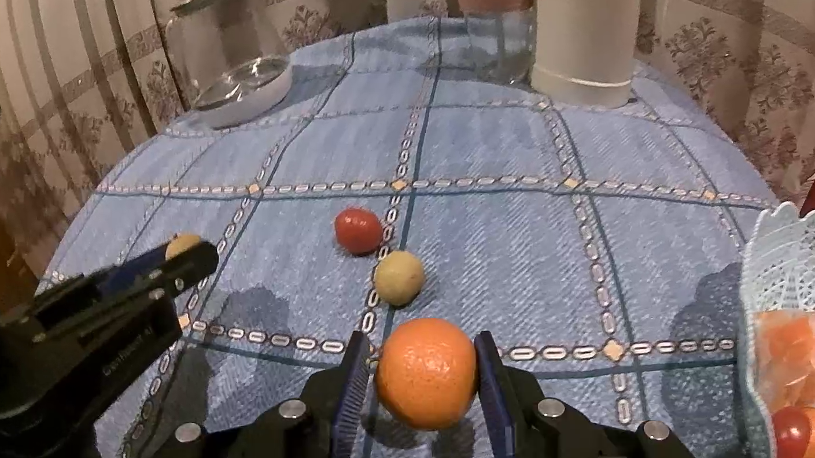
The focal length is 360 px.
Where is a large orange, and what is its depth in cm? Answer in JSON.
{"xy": [427, 368], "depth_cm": 9.7}
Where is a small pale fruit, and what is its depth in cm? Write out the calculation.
Pixel: (398, 274)
Endpoints: (380, 296), (418, 259)
Size in the image = √((418 - 380)² + (296 - 259)²) = 53 px
True size ≈ 2.7 cm
Distance = focal length × true size / size in the image = 360 × 2.7 / 53 = 18.3 cm
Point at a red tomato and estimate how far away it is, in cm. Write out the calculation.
Pixel: (359, 232)
Endpoints: (335, 231), (382, 231)
Size in the image = 382 - 335 = 47 px
True size ≈ 2.8 cm
Distance = focal length × true size / size in the image = 360 × 2.8 / 47 = 21.4 cm
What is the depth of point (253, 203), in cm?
26.5
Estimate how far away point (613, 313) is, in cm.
16.5
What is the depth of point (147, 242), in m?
0.25
